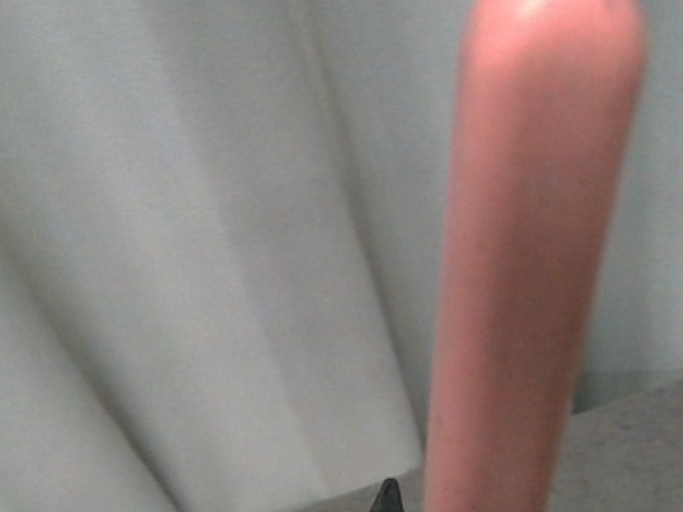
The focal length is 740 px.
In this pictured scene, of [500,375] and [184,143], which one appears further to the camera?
[184,143]

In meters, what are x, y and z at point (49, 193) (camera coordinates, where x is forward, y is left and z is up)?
(0.366, 0.144, 0.030)

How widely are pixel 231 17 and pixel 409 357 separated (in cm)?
25.2

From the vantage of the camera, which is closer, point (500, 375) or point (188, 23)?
point (500, 375)

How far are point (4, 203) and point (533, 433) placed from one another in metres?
0.37

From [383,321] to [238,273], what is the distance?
0.11 meters

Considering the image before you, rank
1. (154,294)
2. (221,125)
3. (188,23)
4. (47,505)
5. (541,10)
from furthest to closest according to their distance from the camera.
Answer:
1. (47,505)
2. (154,294)
3. (221,125)
4. (188,23)
5. (541,10)

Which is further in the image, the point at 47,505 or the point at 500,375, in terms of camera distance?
the point at 47,505

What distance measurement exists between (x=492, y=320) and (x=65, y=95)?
32.6cm

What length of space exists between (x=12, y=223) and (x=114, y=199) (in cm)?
5.7

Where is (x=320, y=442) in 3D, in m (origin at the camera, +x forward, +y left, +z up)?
(0.459, 0.014, -0.118)

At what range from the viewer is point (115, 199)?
0.36 m

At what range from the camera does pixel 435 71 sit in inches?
14.87

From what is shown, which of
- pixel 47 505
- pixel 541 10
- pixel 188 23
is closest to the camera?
pixel 541 10

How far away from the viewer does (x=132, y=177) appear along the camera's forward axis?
1.161ft

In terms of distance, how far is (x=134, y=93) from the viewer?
1.081ft

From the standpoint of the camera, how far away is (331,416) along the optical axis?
1.473 ft

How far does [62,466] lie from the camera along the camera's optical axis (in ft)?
1.37

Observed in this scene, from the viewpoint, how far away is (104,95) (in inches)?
13.06

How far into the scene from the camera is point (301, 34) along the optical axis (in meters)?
0.36

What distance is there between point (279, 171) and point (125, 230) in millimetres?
84

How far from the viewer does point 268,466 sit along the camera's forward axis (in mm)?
474

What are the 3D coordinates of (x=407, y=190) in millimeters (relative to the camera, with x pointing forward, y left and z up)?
(422, -37, 36)
